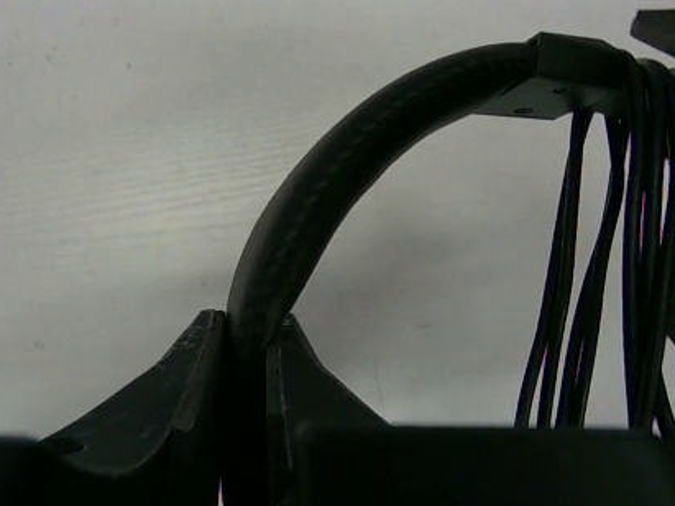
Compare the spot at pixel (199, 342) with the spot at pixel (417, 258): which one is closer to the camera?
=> spot at pixel (199, 342)
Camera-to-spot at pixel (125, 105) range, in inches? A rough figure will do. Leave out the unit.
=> 13
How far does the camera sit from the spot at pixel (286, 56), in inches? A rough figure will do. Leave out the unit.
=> 14
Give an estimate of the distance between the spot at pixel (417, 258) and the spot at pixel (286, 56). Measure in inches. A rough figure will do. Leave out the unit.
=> 5
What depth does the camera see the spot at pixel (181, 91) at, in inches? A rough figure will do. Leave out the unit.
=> 13
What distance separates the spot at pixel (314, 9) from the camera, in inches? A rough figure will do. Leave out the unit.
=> 14
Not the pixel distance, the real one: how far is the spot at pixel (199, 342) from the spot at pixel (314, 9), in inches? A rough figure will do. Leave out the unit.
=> 11
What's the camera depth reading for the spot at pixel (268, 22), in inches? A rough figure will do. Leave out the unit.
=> 14
